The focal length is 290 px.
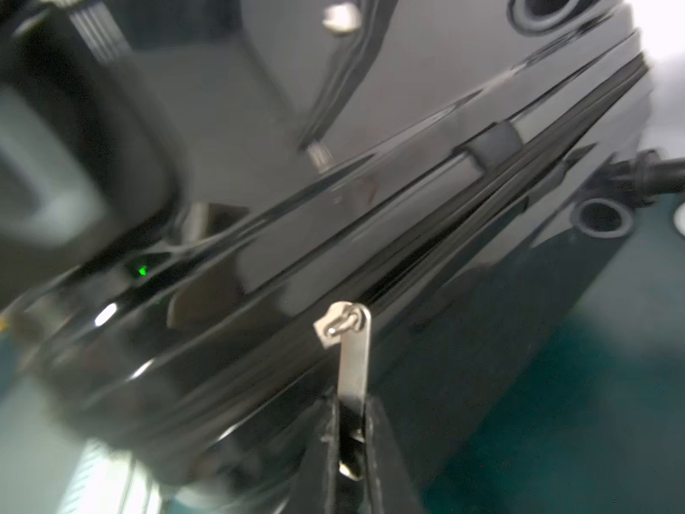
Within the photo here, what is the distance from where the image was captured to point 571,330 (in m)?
0.290

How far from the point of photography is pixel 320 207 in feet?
0.343

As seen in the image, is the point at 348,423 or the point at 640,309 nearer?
the point at 348,423

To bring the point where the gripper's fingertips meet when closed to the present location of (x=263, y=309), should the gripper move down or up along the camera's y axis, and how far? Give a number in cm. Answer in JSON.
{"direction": "up", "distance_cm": 3.5}

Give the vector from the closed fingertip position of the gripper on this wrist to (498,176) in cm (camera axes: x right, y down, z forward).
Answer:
(7.4, -8.8, 4.9)

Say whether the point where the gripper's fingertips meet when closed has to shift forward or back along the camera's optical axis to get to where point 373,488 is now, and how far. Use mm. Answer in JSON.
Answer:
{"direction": "back", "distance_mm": 35}

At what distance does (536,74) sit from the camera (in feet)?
0.565

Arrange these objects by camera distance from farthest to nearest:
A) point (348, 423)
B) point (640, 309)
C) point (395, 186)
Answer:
point (640, 309)
point (395, 186)
point (348, 423)

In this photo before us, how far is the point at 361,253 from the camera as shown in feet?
0.346

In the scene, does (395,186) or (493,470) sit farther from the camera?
(493,470)

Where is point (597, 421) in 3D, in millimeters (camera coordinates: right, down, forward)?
(202, 121, 231)

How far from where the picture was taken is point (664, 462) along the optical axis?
0.663 feet

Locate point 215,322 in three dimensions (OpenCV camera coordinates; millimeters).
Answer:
(-38, 18, 86)

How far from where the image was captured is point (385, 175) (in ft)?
0.386

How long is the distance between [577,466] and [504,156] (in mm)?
223

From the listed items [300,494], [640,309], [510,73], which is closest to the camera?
[300,494]

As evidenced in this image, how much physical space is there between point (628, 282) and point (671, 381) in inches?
4.15

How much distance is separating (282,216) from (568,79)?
218 millimetres

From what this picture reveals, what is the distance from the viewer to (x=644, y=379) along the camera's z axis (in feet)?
0.789

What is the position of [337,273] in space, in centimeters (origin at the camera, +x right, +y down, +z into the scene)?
(-0.2, 0.5, 10.0)

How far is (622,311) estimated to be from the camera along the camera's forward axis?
0.942 ft

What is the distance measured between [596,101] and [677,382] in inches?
8.50

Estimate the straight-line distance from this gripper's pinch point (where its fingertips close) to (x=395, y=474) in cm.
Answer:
3.5

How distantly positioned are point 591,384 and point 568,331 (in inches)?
2.08

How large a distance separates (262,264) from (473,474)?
24.7 cm

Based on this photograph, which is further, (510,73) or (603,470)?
(603,470)

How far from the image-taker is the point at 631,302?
11.44 inches
